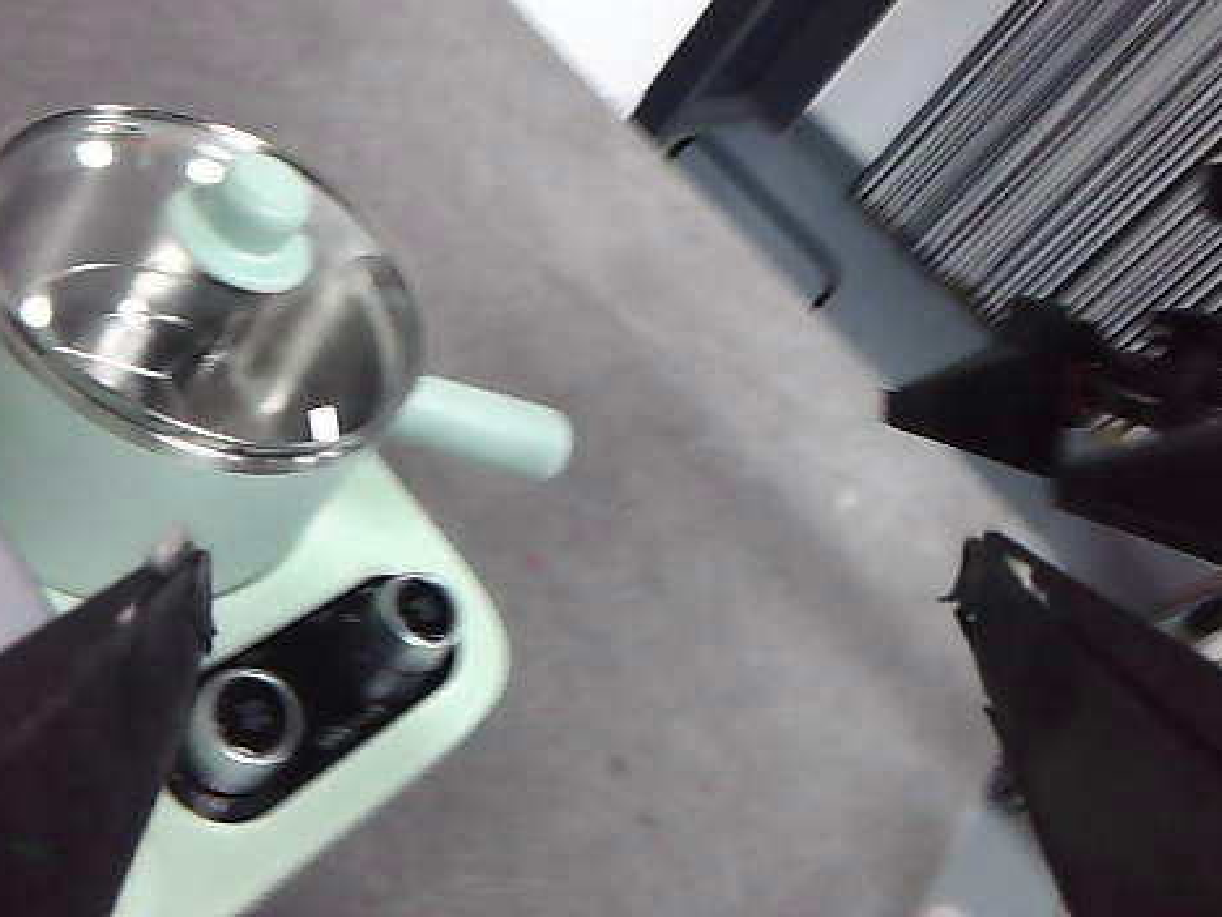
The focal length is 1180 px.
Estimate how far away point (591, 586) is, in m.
0.623
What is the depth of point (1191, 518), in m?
0.274
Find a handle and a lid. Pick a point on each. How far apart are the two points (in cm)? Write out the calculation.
Handle: pixel (492, 427), depth ≈ 48.4 cm
Lid: pixel (171, 270), depth ≈ 38.7 cm
Difference in the image plane ≈ 11.5 cm
Depth difference = 48.4 - 38.7 = 9.7 cm
Straight-line distance = √(difference in the image plane² + depth difference²) = √(11.5² + 9.7²) = 15.0 cm
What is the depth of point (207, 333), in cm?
38.5
